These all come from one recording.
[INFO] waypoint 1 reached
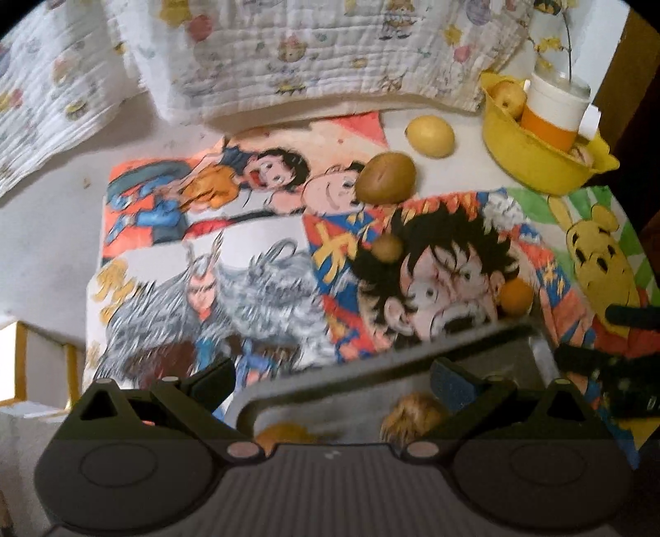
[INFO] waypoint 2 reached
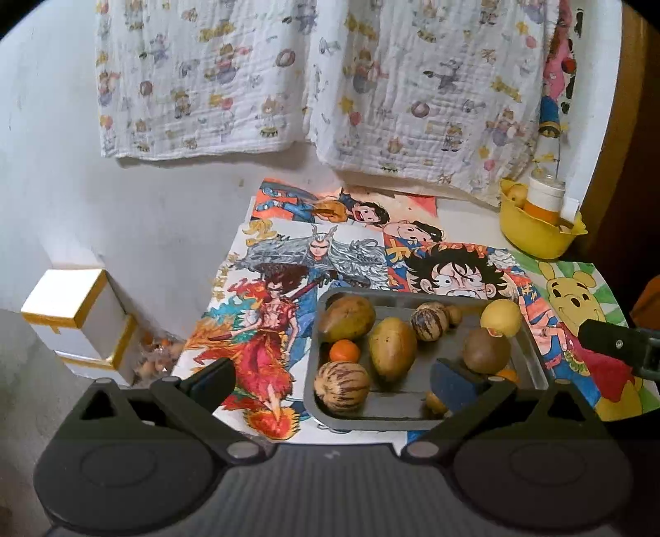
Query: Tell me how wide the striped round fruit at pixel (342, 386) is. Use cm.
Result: ~5.2 centimetres
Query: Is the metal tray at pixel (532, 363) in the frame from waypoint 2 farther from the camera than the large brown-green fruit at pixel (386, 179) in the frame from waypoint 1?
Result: yep
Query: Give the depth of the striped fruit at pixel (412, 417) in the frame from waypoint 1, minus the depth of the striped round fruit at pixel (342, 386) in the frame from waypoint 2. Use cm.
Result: -7.8 centimetres
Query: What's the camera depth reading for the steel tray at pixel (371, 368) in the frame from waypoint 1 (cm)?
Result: ~23.5 centimetres
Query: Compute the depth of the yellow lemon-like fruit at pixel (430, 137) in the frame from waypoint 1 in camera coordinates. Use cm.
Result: ~33.1 centimetres
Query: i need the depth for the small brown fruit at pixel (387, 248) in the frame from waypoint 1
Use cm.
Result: ~27.7 centimetres
